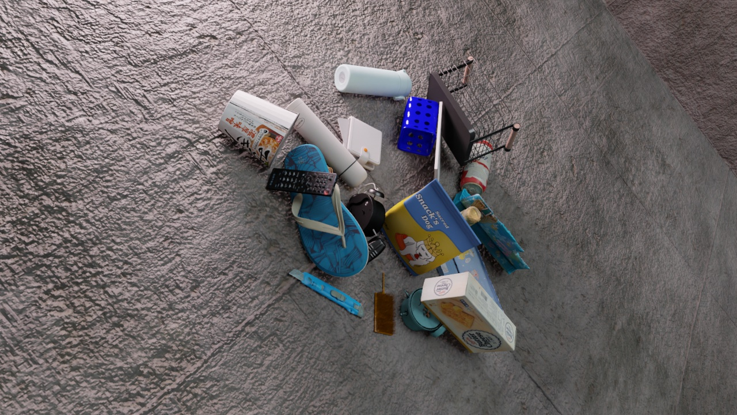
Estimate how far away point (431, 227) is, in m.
1.05
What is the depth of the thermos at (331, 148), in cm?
113.9
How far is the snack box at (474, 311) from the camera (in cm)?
106.7
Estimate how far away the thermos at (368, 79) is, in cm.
130.7
